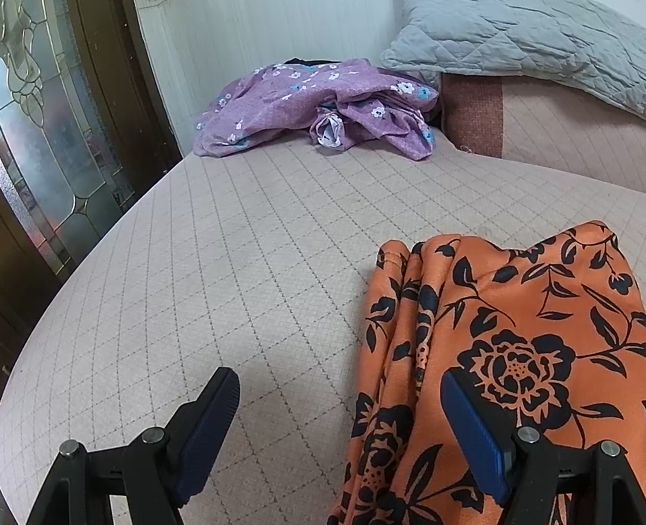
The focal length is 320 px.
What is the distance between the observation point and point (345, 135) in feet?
1.482

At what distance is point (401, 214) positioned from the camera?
13.35 inches

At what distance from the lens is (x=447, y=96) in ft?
1.572

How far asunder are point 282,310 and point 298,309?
14 mm

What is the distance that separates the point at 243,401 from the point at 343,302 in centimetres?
11.2

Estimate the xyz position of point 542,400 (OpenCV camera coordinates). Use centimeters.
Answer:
(11.5, 7.0, 12.3)

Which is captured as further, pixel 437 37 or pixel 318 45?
pixel 318 45

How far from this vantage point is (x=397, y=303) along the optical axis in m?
0.199

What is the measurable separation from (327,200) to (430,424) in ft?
0.974

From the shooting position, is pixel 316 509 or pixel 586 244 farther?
pixel 586 244

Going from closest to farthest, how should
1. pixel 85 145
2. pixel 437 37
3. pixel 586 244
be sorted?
pixel 586 244 → pixel 437 37 → pixel 85 145

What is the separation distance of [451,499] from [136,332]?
0.974ft

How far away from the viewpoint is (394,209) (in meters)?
0.348

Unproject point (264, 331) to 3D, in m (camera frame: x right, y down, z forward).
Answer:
(-0.047, 0.055, 0.247)

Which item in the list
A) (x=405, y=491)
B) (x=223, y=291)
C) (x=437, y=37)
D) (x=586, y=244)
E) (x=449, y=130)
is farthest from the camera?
(x=449, y=130)

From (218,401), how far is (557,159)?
600 mm

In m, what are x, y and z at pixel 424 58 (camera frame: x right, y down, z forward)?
(0.145, -0.310, 0.382)

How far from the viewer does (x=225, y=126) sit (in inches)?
20.65

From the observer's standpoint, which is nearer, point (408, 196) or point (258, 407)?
point (258, 407)

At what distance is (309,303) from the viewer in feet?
0.862

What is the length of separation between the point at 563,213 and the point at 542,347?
26.6 cm

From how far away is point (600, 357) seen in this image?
0.395ft

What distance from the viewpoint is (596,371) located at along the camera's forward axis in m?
0.116
